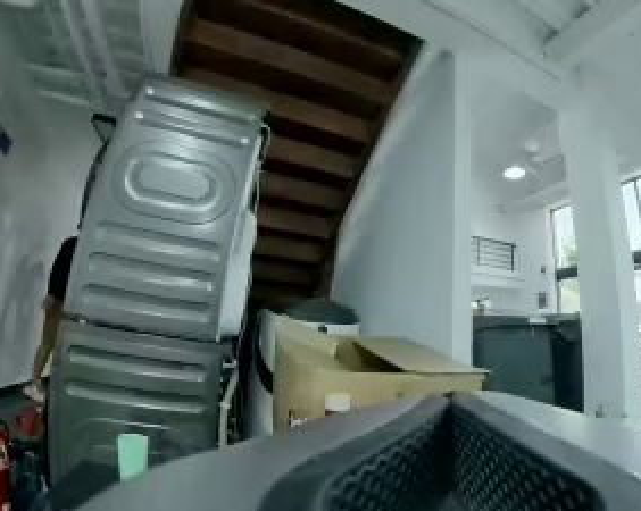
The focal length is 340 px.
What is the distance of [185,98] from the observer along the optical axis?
116.9 centimetres

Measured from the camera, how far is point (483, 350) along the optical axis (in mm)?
1365

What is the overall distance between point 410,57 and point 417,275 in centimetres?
122.9

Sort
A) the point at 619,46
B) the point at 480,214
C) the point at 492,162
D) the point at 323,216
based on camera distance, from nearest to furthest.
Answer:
the point at 619,46 → the point at 323,216 → the point at 492,162 → the point at 480,214

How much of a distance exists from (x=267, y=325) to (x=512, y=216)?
4567 mm

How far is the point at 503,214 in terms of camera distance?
15.710 ft

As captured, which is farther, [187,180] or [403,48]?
[403,48]

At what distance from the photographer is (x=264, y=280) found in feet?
9.644

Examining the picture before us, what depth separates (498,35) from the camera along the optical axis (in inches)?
53.41

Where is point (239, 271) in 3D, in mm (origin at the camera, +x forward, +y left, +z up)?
(1203, 271, -54)

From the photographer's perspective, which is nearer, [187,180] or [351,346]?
[187,180]

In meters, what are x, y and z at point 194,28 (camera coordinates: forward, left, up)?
(1.643, 0.726, 1.147)

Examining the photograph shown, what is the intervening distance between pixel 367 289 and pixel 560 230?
4301 millimetres

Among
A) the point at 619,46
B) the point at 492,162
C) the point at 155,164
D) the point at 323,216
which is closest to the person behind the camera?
the point at 155,164

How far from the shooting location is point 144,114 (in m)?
1.123

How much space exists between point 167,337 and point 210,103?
77.7cm

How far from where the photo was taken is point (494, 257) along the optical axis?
4629mm

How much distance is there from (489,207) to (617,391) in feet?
13.234

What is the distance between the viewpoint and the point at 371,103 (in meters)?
1.948

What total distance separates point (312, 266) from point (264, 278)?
0.397 metres

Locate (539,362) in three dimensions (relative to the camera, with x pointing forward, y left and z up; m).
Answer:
(1.433, -1.051, -0.564)

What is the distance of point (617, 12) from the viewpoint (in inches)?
41.16

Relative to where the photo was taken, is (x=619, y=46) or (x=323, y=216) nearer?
(x=619, y=46)
